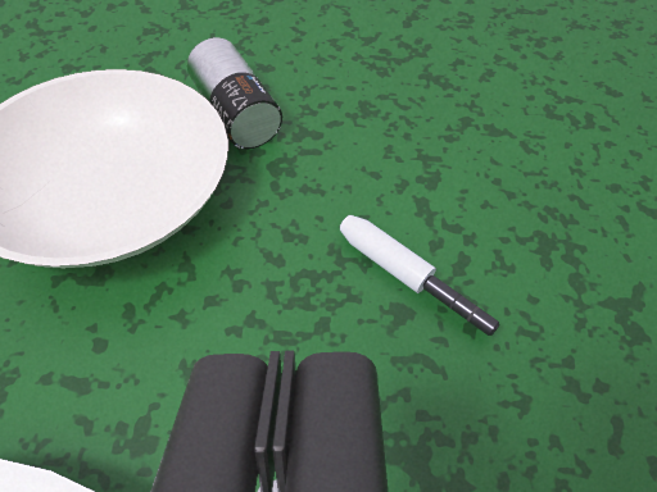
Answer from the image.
Which is farther away in this picture, the battery at (234, 94) or the point at (57, 410)?
A: the battery at (234, 94)
B: the point at (57, 410)
Answer:
A: the battery at (234, 94)
Which one is farther, camera-wise: the bowl at (103, 167) or the plug at (412, 270)?
A: the plug
B: the bowl
Answer:
B: the bowl
How far into the scene is the point at (429, 358), counting from the camera?
A: 74.8 cm
B: 18.9 cm
C: 29.9 cm
D: 47.3 cm
Answer:
B: 18.9 cm
